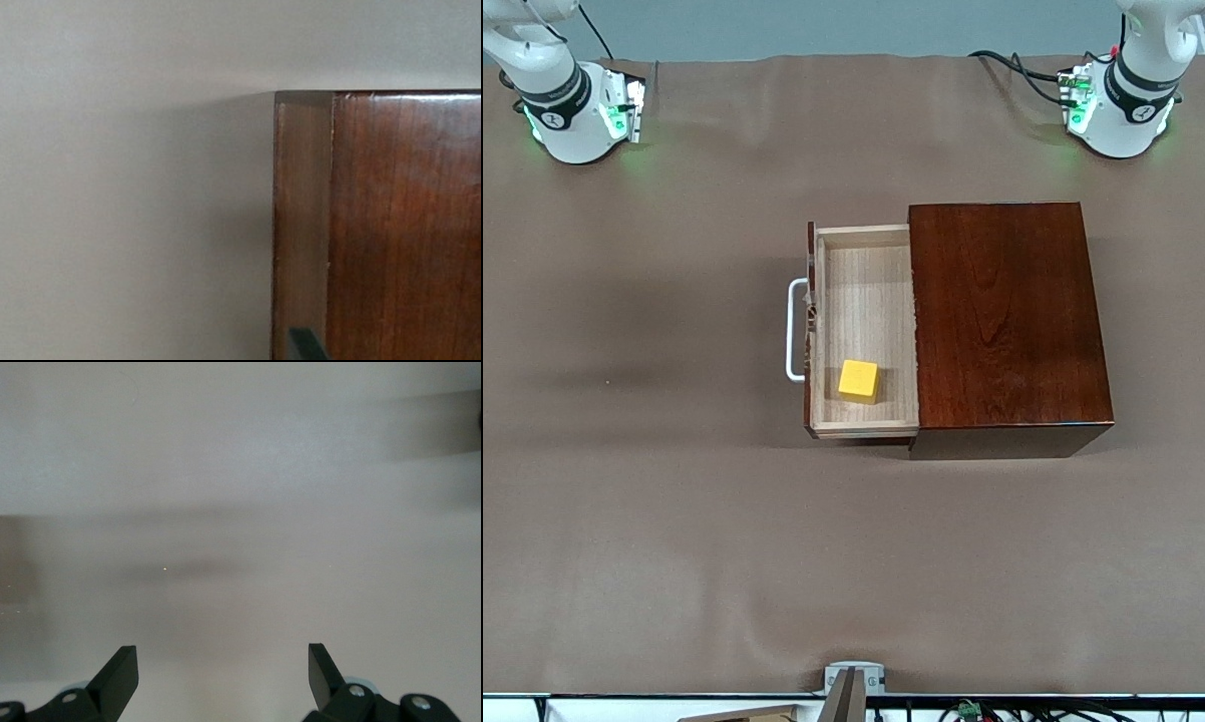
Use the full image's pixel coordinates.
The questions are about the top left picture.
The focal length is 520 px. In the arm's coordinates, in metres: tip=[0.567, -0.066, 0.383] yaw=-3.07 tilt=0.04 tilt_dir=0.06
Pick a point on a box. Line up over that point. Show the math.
Box: at (456, 260)
Where the gripper would land: (170, 184)
Error right in the picture: about 0.193 m
Error up in the picture: about -0.024 m
Picture right, in the arm's axes = (cos(yaw), sin(yaw)) = (cos(-3.07), sin(-3.07)) = (-0.997, -0.072)
Picture up, in the arm's axes = (-sin(yaw), cos(yaw)) = (0.072, -0.997)
Move = error right * picture right + error up * picture up = 0.193 * (-0.997, -0.072) + (-0.024) * (0.072, -0.997) = (-0.194, 0.010) m
New position = tip + move = (0.567, -0.066) + (-0.194, 0.010) = (0.373, -0.056) m
Distance to move = sqrt((-0.194)^2 + 0.010^2) = 0.194 m
Lined up to begin with (within 0.02 m)? 0.194 >= 0.02, so no
